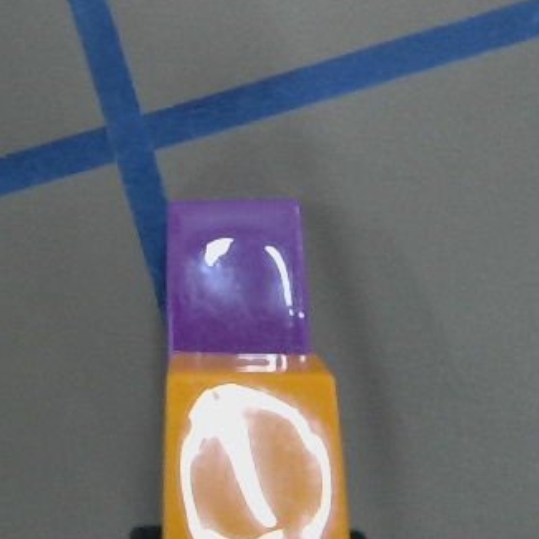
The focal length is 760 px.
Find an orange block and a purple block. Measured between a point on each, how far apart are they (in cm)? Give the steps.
Orange block: at (255, 475), depth ~ 14.0 cm
Purple block: at (237, 252), depth ~ 17.1 cm
Gap in the image plane ~ 3.7 cm
Depth gap = 17.1 - 14.0 = 3.1 cm
Distance = sqrt(gap in the image plane**2 + depth gap**2) = sqrt(3.7**2 + 3.1**2) = 4.8 cm
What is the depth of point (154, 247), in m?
0.198
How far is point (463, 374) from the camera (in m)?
0.194
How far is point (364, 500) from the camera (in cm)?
19.4
